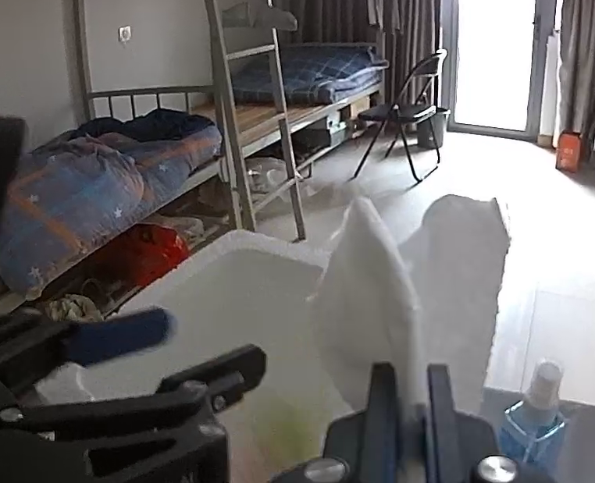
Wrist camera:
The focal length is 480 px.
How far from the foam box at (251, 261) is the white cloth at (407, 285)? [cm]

19.0

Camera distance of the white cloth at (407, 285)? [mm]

134

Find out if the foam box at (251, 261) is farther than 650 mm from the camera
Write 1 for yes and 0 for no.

0

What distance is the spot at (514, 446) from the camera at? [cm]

25.3

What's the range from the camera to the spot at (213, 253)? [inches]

12.4

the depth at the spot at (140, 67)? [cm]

269.8

